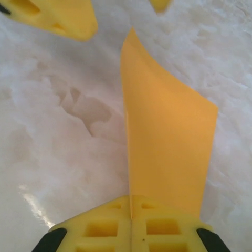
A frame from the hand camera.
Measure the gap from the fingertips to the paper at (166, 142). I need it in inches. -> The paper at (166, 142) is 3.0 inches away.
